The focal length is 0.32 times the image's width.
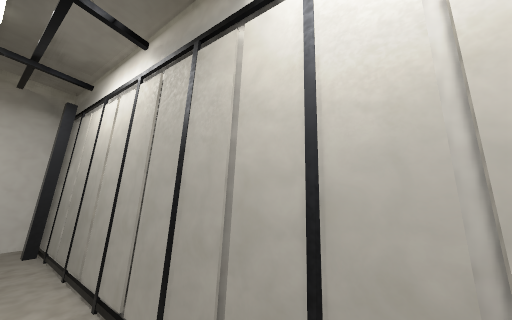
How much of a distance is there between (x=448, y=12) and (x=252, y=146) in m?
1.361

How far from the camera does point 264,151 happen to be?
136.0 cm

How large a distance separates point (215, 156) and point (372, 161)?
1.192 meters

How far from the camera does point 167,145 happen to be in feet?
6.848

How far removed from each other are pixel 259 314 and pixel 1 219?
657.8 cm

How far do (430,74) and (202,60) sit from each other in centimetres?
200.4

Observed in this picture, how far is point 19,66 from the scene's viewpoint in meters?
4.152

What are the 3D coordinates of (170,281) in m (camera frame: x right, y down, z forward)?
(-0.766, 1.088, 1.616)

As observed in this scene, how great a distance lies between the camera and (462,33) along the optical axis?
0.883 m

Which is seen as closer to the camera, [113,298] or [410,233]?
[410,233]

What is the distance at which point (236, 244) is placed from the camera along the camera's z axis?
1.328 metres

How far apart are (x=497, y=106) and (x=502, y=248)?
58.4 centimetres

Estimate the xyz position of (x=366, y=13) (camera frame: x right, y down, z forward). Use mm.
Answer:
(708, -939, 1156)

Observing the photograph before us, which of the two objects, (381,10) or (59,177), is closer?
(381,10)

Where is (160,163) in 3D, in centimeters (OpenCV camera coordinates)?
(-110.6, 4.1, 209.0)

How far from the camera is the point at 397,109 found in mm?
964

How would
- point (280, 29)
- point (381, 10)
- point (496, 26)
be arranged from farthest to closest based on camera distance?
point (280, 29), point (381, 10), point (496, 26)

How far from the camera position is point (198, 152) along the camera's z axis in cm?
176.7

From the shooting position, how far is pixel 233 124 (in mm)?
1687

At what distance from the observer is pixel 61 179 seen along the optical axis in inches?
165.07

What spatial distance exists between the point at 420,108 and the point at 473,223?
56.5cm

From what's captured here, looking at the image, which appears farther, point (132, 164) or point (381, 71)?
point (132, 164)

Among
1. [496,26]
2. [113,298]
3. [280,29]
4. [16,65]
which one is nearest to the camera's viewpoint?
[496,26]
